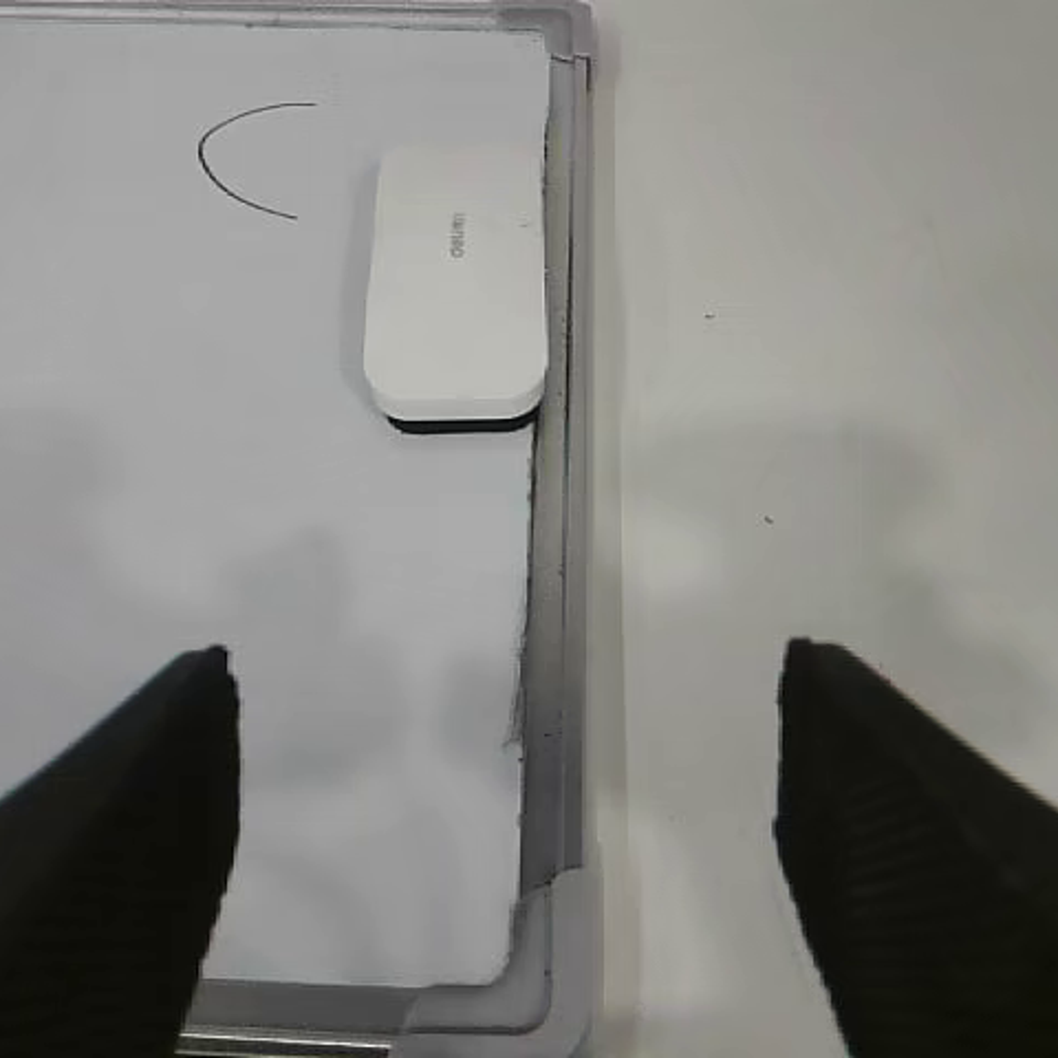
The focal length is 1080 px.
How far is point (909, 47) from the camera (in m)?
0.509
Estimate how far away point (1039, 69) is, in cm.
49.8
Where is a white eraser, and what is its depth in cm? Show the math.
Position in the image: (457, 318)
Opposite edges: (369, 288), (543, 283)
Size in the image = sqrt((543 - 369)^2 + (288 - 283)^2) = 174 px
Physical size: about 6.5 cm
Distance from the camera = focal length * physical size / size in the image = 1080 * 6.5 / 174 = 40.3 cm
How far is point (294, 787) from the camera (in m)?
0.306
